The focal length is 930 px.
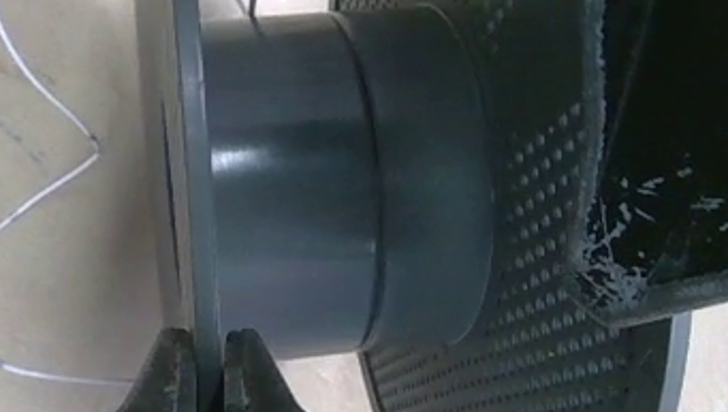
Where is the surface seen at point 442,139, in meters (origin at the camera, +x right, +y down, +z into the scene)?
(0.014, -0.012, 0.180)

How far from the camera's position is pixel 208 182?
11.6cm

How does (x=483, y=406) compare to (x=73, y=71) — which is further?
(x=73, y=71)

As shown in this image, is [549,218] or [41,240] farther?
[41,240]

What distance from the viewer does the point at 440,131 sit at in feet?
0.590

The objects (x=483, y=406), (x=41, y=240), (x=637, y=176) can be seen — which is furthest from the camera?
(x=41, y=240)

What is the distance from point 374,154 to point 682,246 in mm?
65

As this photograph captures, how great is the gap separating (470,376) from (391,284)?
0.097 feet

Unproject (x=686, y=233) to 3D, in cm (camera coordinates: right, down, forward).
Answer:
(4.0, 0.4, 12.6)

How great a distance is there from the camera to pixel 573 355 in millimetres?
166

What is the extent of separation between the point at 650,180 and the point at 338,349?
3.28 inches

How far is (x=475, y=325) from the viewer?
7.60 inches

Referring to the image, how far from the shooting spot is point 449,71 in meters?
0.185

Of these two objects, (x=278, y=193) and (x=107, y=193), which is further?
(x=107, y=193)

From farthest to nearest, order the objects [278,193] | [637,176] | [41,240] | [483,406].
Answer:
1. [41,240]
2. [483,406]
3. [278,193]
4. [637,176]

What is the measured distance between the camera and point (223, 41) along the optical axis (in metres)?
0.178

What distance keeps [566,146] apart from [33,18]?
0.618 ft

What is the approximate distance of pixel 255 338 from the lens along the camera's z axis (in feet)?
0.449

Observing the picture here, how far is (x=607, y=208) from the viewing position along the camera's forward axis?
0.447 ft

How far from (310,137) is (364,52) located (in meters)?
0.022

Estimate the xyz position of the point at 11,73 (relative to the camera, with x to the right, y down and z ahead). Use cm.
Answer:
(-11.1, -4.2, 28.1)

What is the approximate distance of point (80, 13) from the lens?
0.294 metres
